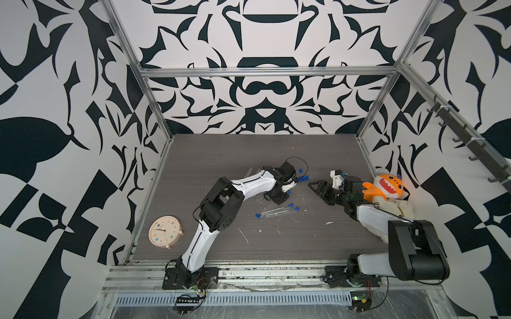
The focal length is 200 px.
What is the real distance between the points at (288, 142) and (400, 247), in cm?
88.3
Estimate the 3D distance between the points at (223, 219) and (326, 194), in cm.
46.3
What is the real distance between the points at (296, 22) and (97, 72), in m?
0.78
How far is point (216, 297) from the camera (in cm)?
71.3
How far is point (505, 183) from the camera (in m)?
0.52
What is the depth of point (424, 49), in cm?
82.1
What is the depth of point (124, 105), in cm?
89.2
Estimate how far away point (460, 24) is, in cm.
67.9
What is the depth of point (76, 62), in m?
0.64
